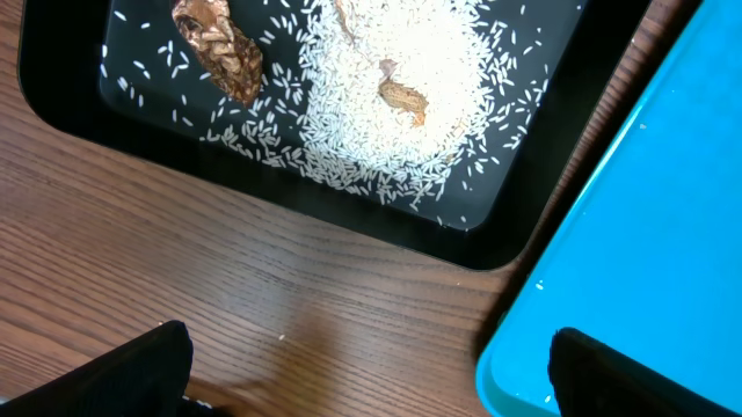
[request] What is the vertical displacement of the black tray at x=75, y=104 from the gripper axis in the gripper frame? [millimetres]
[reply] Up by 35 millimeters.
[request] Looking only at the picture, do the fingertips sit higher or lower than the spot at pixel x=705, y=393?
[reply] Higher.
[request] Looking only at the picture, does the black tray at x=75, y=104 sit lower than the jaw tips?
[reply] No.
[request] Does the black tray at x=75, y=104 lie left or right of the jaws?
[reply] Left.
